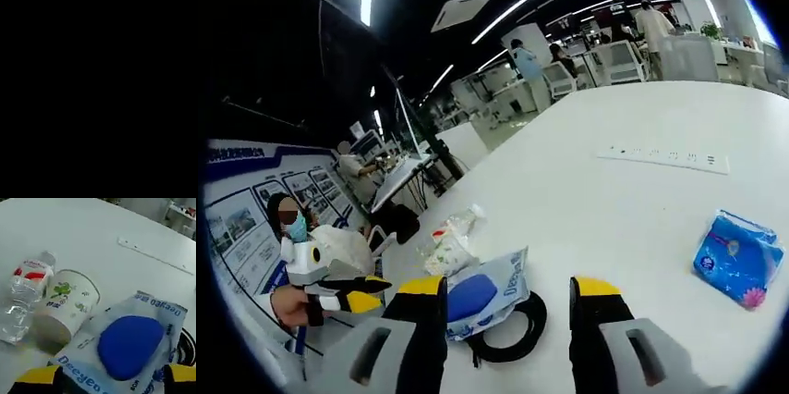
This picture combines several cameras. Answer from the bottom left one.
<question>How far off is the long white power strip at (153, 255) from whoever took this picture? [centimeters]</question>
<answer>approximately 58.8 centimeters</answer>
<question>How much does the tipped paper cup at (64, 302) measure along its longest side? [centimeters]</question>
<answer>approximately 9.5 centimeters</answer>
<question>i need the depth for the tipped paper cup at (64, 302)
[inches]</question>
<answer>approximately 8.0 inches</answer>
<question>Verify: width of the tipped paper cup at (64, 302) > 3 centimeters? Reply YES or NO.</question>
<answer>YES</answer>
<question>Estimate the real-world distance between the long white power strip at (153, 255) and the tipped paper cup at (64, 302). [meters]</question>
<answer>approximately 0.445 meters</answer>
